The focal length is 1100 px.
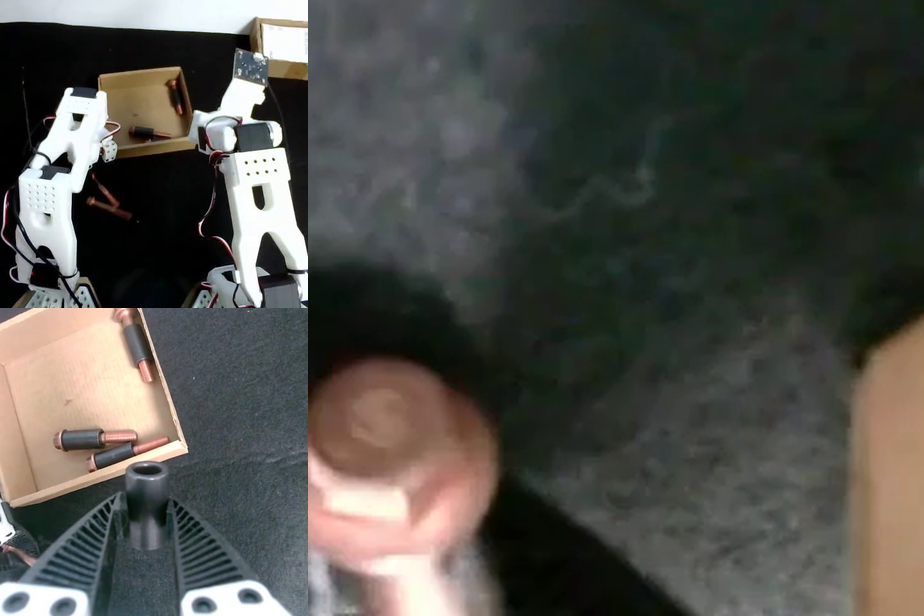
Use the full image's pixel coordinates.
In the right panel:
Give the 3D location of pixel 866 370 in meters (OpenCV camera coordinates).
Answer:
(0.021, 0.005, 0.097)

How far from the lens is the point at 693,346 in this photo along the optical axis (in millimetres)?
97

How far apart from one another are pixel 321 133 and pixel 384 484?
31 mm

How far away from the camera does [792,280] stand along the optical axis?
89mm

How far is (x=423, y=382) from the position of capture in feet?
0.33

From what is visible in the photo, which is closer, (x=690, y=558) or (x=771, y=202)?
(x=771, y=202)

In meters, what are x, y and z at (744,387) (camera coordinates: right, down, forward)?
(0.011, 0.007, 0.100)

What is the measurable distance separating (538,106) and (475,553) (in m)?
0.05

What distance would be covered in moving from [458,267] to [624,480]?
33 millimetres

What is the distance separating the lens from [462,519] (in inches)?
3.99

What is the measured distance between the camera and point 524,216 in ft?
0.29

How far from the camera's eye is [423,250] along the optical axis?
93 millimetres

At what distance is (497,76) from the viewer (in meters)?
0.08

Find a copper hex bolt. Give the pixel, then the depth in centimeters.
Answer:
(380,441), 9.7 centimeters

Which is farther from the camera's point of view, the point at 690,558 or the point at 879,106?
the point at 690,558

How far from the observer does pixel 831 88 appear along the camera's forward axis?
0.249 feet
